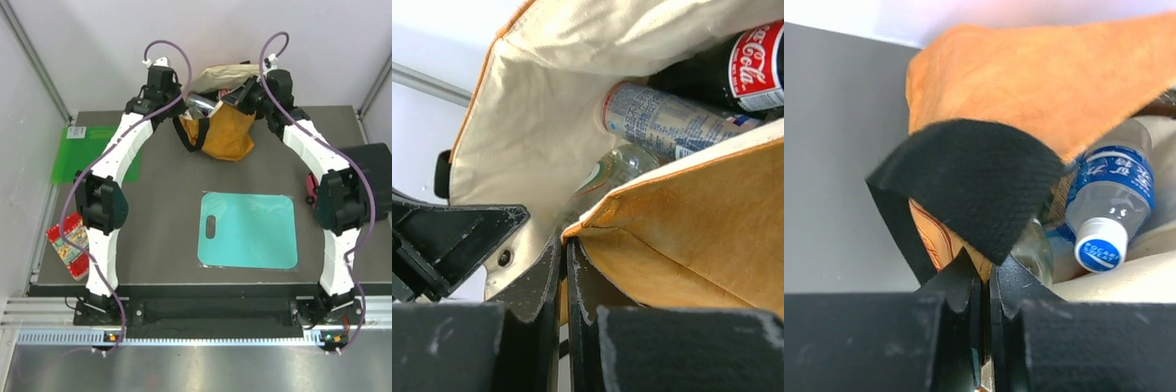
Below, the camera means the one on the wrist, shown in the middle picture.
The straight-line distance between the silver can at <663, 118> and the surface at <514, 54> is 119 mm.
The image puts the surface at <514, 54> at a depth of 205 mm.
Weighing the surface at <499, 224> against the surface at <470, 22> for camera distance, the nearer is the surface at <499, 224>.
From the lens, the silver can at <663, 118> is about 251 mm away.
Comparing how far the surface at <732, 90> and the surface at <428, 22> are from the camera, the nearer is the surface at <732, 90>.
For the surface at <448, 52> versus the surface at <418, 253>, closer to the camera is the surface at <418, 253>.
distance from the surface at <448, 52> to the surface at <418, 253> is roughly 419 mm
